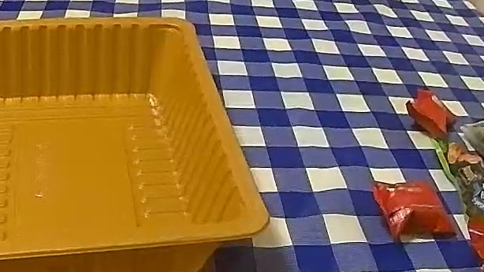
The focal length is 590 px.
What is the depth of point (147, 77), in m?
0.502
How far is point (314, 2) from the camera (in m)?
0.712
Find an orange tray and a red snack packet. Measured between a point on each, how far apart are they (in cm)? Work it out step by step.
Orange tray: at (70, 152), depth ≈ 43.2 cm
Red snack packet: at (411, 210), depth ≈ 41.1 cm
Difference in the image plane ≈ 26.0 cm
Depth difference = 43.2 − 41.1 = 2.1 cm
Distance = √(difference in the image plane² + depth difference²) = √(26.0² + 2.1²) = 26.1 cm
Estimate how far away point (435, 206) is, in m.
0.422
